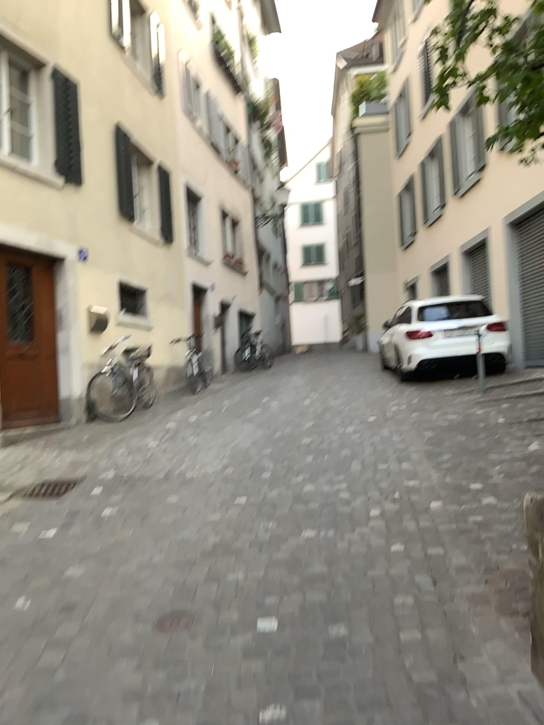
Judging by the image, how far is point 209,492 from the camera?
4.48 m

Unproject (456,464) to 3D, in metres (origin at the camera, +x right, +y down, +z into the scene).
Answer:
(1.40, 0.80, 4.63)

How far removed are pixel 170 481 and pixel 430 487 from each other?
6.67 ft

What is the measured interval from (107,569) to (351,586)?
4.39 ft

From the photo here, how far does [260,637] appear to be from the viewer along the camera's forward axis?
2.47m

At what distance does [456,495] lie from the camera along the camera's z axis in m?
3.96

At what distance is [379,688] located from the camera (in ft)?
6.83

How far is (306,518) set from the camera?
3.81m

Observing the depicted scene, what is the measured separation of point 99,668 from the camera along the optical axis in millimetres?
2359

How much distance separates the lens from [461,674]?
2.12 metres

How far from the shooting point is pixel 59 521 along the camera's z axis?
4.08m

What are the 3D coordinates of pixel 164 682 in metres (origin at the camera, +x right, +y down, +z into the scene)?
(-0.40, 1.18, 2.23)

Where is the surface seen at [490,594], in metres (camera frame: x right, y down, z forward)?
(0.95, 1.02, 2.64)

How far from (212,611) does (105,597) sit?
1.97 ft

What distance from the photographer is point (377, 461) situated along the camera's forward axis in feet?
16.2

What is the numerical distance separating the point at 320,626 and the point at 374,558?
0.70m
